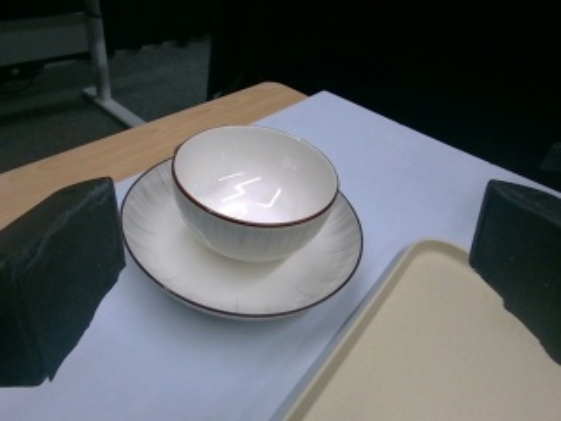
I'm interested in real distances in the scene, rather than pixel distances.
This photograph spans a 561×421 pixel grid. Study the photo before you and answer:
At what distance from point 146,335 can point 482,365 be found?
222 millimetres

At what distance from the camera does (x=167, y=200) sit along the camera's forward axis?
0.31m

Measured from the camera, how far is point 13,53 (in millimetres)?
1403

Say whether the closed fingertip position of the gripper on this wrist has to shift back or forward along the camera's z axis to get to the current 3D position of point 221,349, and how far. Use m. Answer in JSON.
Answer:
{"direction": "forward", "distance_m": 0.129}

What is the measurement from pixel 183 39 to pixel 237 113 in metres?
2.21

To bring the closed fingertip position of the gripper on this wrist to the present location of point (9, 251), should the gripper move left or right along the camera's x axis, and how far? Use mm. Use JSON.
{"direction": "left", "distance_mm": 42}

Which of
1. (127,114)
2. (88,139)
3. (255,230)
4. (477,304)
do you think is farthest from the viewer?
(127,114)

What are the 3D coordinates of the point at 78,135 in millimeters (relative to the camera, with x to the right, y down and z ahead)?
(-834, -307, 1537)

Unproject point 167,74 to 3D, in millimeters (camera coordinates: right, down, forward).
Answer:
(-626, -752, 2083)

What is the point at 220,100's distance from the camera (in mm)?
542

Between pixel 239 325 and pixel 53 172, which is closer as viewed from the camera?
pixel 239 325

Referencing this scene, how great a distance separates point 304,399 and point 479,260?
0.15 meters

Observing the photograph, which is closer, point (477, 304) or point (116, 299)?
point (116, 299)

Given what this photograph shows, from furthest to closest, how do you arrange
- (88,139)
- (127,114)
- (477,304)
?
1. (127,114)
2. (88,139)
3. (477,304)

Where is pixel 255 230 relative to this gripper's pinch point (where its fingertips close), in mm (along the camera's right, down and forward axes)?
(-17, 16, 113)

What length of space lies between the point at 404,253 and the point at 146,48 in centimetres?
243.7

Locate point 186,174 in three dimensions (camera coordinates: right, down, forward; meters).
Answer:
(-0.068, -0.026, 0.272)

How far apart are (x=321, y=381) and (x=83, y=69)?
7.398ft

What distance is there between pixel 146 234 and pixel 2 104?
181.3cm

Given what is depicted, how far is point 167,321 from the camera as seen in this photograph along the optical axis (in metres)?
0.24

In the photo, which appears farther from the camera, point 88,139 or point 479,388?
point 88,139

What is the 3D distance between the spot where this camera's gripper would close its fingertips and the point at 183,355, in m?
0.17

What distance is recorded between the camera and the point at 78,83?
188.4 centimetres

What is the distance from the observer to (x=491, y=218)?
3.38 inches

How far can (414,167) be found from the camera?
0.45 metres

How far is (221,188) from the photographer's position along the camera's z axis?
11.67 inches

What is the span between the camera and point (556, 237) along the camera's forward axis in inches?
2.81
